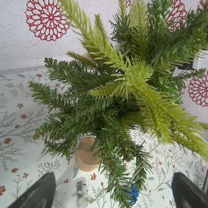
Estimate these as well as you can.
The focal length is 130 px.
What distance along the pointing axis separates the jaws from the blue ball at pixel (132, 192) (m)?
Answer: Close to 0.055 meters.
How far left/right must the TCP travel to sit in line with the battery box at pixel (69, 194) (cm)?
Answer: Approximately 9.9 centimeters to the left.
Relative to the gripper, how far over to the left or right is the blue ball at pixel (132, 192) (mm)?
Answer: 22 millimeters to the right to line up with the blue ball at pixel (132, 192).
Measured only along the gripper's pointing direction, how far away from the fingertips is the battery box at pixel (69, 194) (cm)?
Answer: Around 10.8 centimeters forward.
